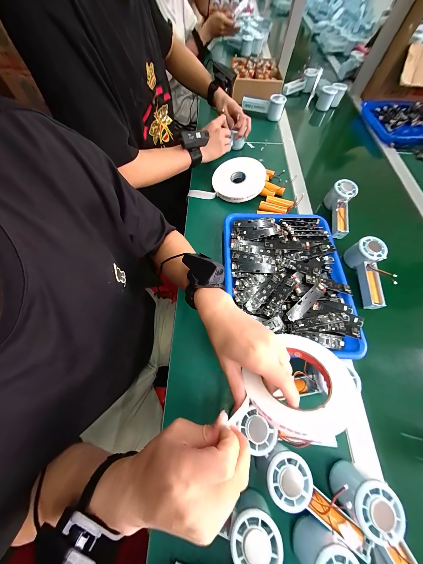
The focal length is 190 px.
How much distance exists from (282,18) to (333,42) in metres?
0.820

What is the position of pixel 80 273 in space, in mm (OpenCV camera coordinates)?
(-148, -10, 217)

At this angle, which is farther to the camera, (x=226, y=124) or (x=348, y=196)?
(x=226, y=124)

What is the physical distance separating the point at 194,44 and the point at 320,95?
0.675 m

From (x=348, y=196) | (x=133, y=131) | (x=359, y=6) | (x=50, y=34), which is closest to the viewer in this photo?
(x=50, y=34)

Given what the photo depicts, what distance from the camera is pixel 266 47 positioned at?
1102 mm

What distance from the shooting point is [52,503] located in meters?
0.225

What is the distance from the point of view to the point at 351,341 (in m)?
0.343

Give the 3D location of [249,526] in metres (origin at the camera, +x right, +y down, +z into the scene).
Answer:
(0.044, 0.283, 0.223)

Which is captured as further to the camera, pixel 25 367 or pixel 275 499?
pixel 275 499

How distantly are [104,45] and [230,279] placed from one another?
45.0 cm

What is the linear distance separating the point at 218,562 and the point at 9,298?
396 millimetres

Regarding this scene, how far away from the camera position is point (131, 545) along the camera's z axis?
466 mm

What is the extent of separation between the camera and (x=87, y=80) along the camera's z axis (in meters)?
0.311

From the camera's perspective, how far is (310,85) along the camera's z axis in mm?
837

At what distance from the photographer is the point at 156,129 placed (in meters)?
0.502

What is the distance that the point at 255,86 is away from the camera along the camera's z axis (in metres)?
0.720

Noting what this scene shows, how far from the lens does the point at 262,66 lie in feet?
2.441

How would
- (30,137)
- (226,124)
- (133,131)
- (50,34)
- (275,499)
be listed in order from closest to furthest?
(30,137)
(275,499)
(50,34)
(133,131)
(226,124)

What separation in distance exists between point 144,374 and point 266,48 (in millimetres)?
1763

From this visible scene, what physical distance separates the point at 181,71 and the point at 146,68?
288 mm

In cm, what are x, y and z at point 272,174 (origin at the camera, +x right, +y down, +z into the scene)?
(17.9, -31.6, 56.6)

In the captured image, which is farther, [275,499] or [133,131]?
[133,131]
